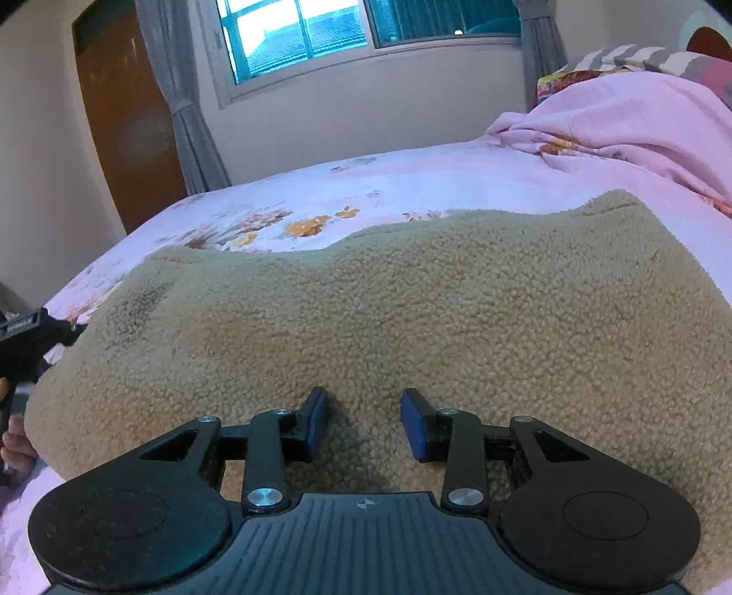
The spot at (389, 202): less than 30 cm from camera?
1) No
2) Yes

1)

The brown door located at (123, 114) closer than the crumpled pink blanket located at (617, 123)?
1) Yes
2) No

2)

Say the depth of the spot at (405, 552).
1) 3.0 cm
2) 4.5 cm

2)

Which is closer: the spot at (148, 103), the tan fleece located at (411, 311)?
1) the spot at (148, 103)
2) the tan fleece located at (411, 311)

2)

Please compare the spot at (400, 322) and the spot at (254, 449) and say which is nearer to the camera.
1) the spot at (254, 449)
2) the spot at (400, 322)

1)

